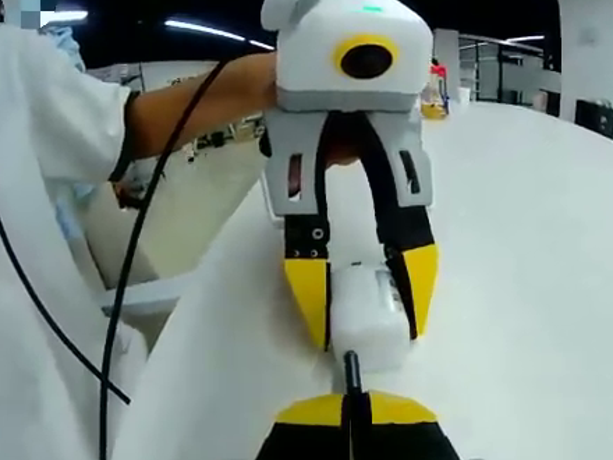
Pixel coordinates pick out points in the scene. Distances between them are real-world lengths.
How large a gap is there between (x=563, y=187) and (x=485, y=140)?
0.917 feet

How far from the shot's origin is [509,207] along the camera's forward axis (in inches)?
10.32

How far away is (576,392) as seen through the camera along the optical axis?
8.4 cm

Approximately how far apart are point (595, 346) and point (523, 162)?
393mm

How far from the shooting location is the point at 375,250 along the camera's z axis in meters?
0.233

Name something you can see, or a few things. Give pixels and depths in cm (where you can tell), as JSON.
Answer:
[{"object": "black cord", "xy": [117, 303]}, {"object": "plug", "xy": [350, 370], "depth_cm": 12.2}]

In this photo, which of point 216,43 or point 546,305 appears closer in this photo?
point 546,305

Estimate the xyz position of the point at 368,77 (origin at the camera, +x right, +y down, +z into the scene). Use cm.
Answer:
(2.6, -7.3, 12.4)

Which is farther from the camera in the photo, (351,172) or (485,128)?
(485,128)

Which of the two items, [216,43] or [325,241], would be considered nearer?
[325,241]

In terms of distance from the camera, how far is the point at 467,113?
0.918 metres

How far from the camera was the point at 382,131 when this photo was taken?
0.158 m

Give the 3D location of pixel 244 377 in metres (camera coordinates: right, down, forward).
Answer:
(-0.037, 0.080, 0.147)

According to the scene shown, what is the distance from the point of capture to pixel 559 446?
0.065 metres

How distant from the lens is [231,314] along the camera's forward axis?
0.640 feet

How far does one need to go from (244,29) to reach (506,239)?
619.2cm

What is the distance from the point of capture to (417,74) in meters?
0.121

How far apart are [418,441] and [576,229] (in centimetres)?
28.4
